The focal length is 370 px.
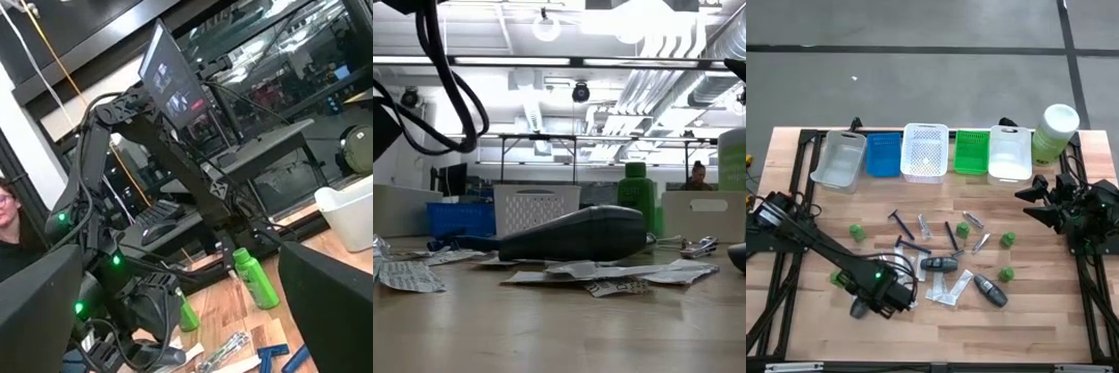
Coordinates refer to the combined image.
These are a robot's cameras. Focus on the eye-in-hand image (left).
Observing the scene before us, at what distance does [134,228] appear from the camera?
1.36m

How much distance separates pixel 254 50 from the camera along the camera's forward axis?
3656mm

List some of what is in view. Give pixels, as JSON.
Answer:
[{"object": "person", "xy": [2, 226]}]

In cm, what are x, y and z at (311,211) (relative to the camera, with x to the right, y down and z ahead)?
(26.5, 5.5, 82.2)

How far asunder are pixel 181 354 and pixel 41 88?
351.5 cm

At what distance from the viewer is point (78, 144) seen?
553 millimetres

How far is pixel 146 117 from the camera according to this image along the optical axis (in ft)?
2.03

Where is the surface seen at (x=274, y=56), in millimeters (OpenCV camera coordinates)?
(834, -1250, 3660)

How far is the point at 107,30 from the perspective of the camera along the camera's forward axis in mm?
3443

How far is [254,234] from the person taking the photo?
75.7 cm

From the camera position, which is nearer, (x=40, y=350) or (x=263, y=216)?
(x=40, y=350)

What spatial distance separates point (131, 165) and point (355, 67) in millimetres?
2314

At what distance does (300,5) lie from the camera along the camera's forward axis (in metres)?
3.59

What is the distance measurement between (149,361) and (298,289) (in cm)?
46.3

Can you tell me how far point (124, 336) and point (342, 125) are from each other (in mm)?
3654

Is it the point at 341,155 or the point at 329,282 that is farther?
the point at 341,155

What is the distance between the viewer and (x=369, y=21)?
3.62 metres

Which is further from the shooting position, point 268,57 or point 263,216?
point 268,57
